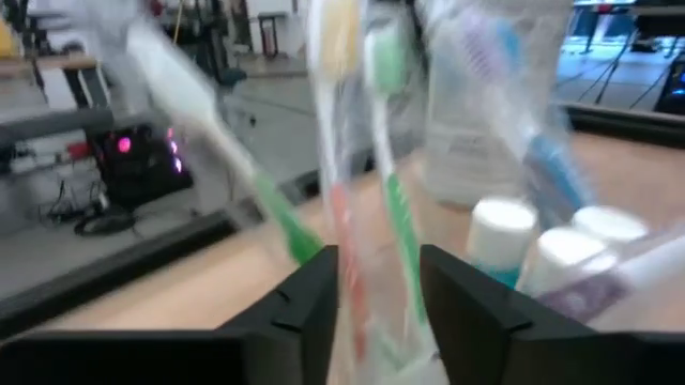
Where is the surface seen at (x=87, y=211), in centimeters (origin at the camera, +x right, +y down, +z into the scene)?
(-150.6, 8.9, 200.4)

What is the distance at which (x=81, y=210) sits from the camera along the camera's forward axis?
2.013 meters

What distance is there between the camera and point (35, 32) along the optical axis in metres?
1.953

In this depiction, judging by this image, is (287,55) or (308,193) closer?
(308,193)

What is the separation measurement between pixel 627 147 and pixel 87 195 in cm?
252.8

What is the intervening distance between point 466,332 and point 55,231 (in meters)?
2.429

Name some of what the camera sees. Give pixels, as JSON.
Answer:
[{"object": "orange-handled wrapped brush", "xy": [345, 229]}]

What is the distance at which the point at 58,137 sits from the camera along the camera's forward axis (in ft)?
6.925

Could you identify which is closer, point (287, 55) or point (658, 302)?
point (658, 302)

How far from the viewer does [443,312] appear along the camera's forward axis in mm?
85

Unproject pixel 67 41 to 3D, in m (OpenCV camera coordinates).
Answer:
(-1.687, -0.943, 2.087)

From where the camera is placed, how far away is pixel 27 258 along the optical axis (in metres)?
1.676

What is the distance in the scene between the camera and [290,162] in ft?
8.614

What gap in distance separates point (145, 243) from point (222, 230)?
0.056 metres

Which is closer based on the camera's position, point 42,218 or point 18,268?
point 18,268

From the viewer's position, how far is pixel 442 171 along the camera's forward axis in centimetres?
31.6

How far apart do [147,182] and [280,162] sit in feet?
2.985

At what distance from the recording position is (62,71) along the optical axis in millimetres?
2113
